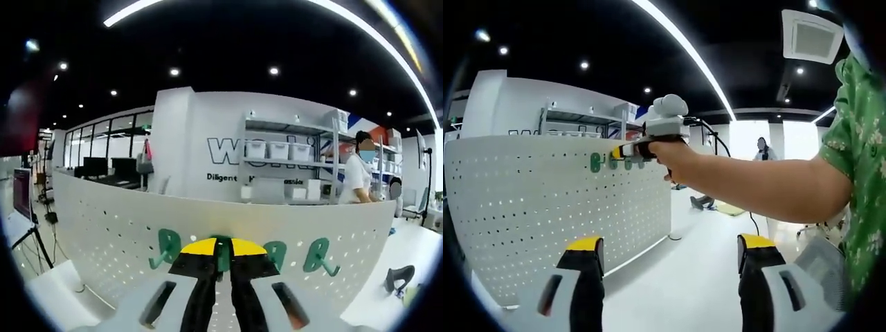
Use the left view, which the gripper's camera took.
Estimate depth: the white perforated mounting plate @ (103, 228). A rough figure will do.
About 6 inches from the camera.
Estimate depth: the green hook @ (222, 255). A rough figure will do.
About 5 inches from the camera.
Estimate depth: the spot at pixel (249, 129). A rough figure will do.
About 94 inches from the camera.
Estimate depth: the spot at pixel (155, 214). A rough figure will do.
About 5 inches from the camera.
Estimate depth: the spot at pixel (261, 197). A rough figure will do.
About 79 inches from the camera.
